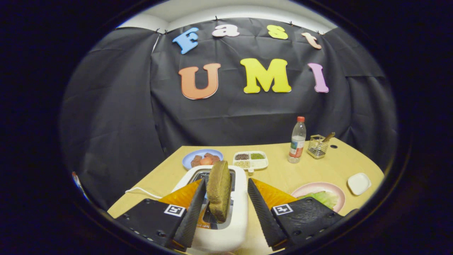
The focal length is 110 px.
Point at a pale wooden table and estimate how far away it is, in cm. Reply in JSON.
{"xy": [283, 173], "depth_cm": 38.4}
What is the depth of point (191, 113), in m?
0.784
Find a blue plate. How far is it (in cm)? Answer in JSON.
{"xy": [193, 155], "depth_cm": 58.3}
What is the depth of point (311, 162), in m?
0.414
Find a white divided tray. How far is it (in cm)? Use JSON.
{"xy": [250, 160], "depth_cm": 49.8}
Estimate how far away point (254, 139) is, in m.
0.818
